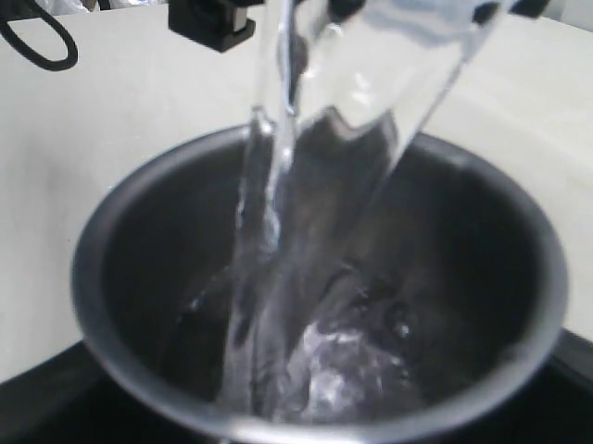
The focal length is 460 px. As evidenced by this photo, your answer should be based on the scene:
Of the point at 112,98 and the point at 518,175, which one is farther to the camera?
the point at 112,98

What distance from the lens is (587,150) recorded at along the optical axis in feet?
0.811

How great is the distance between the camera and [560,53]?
0.370 meters

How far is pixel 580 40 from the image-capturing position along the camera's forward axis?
0.397m

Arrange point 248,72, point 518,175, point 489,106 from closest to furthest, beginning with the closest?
point 518,175
point 489,106
point 248,72

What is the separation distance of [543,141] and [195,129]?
197mm

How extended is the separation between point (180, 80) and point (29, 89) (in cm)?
10.3

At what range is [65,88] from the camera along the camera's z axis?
1.056 ft

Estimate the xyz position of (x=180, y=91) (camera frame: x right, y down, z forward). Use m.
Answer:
(-0.080, -0.078, 0.317)

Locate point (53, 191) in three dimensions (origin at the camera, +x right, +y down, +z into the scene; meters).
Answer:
(-0.116, -0.005, 0.220)

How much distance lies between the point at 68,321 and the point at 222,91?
19.9cm

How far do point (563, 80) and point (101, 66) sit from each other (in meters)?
0.342

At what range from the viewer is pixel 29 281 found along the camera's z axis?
0.173 metres

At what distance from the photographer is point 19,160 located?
0.801ft

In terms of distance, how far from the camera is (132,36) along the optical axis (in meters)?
0.417

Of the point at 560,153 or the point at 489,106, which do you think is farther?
the point at 489,106

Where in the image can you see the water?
[279,214]

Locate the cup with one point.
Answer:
[111, 232]

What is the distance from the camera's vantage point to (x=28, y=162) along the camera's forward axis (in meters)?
0.242
